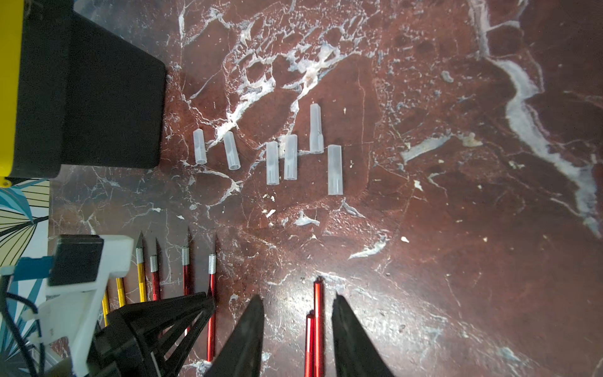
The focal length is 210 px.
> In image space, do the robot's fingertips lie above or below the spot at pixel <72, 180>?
below
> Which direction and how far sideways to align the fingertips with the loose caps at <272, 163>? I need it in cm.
left by 2.5 centimetres
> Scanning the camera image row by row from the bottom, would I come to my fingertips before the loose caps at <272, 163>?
yes
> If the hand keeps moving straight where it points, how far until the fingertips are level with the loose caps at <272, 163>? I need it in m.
approx. 0.134 metres
